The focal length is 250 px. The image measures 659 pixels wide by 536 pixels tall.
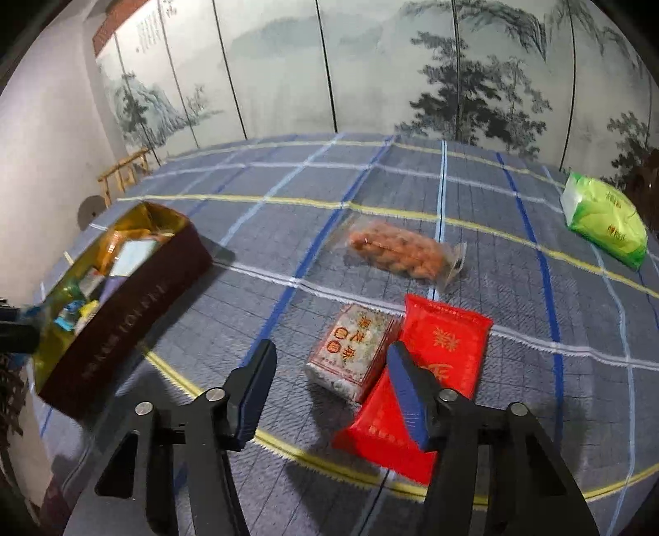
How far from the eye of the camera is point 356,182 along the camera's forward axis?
296mm

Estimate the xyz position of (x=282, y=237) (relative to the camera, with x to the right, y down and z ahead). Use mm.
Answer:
(-45, -40, 237)

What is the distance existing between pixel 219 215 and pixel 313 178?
131 millimetres

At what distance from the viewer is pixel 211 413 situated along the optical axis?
0.065 metres

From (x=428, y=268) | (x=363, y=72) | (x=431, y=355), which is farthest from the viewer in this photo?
(x=363, y=72)

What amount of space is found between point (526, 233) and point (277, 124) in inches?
44.81

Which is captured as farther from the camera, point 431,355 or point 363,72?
point 363,72

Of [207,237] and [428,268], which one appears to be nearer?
[428,268]

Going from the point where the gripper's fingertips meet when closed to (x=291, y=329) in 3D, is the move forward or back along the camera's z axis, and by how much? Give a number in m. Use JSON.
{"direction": "forward", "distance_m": 0.038}

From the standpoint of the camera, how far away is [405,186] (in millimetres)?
278

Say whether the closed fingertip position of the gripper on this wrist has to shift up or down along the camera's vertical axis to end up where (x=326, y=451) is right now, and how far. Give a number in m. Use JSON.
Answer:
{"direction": "down", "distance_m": 0.053}

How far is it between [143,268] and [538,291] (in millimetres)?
317

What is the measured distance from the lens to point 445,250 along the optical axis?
0.573 ft

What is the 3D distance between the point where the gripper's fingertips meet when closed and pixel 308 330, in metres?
0.039

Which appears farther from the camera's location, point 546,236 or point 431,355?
point 546,236

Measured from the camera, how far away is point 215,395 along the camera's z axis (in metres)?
0.073

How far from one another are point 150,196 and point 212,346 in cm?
45.1

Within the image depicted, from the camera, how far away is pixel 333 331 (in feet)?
0.443

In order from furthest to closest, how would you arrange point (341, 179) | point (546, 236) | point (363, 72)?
point (363, 72)
point (341, 179)
point (546, 236)

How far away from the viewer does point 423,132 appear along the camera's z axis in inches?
31.34

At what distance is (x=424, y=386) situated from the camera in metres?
0.082

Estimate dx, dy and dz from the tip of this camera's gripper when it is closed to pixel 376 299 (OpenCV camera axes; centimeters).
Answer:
(3.1, -2.2, 4.5)

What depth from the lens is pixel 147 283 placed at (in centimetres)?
16.9

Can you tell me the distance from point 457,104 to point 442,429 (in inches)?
38.50

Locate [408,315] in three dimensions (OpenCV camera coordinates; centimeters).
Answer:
(4.7, 2.2, 14.8)

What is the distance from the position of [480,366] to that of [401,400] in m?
0.073

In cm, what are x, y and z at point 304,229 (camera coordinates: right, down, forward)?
(-2.5, -4.8, 24.1)
